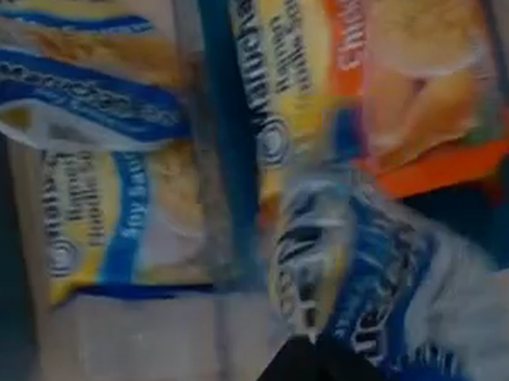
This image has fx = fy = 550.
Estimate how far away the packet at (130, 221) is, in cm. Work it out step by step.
Real size ~ 8.6 cm
Opposite edges: (45, 229), (203, 216)
Apparent size = sqrt((203 - 45)**2 + (229 - 216)**2) = 159 px
Distance = focal length * real size / apparent size = 550 * 8.6 / 159 = 29.7 cm
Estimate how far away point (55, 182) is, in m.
0.303
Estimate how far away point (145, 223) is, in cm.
30.5
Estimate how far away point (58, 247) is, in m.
0.300
